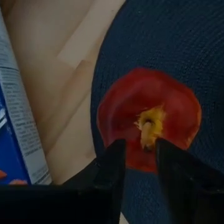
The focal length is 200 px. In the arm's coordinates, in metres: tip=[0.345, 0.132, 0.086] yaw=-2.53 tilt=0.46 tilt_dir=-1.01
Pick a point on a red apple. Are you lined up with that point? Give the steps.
Red apple: at (149, 118)
Spot straight below the gripper: (141, 147)
Gap right in the image ≈ 0.005 m
Gap up in the image ≈ 0.017 m
Image right, in the arm's axes = (cos(yaw), sin(yaw)) = (cos(-2.53), sin(-2.53)) = (-0.819, -0.574)
Image up, in the arm's axes = (-sin(yaw), cos(yaw)) = (0.574, -0.819)
Move = gap right · image right + gap up · image up = 0.005 · (-0.819, -0.574) + 0.017 · (0.574, -0.819) = (0.006, -0.017) m
Target = tip + move = (0.345, 0.132) + (0.006, -0.017) = (0.351, 0.115) m
Distance to move = √(0.006² + (-0.017)²) = 0.018 m
Lined up (within 0.02 m)? 0.018 < 0.02, so yes
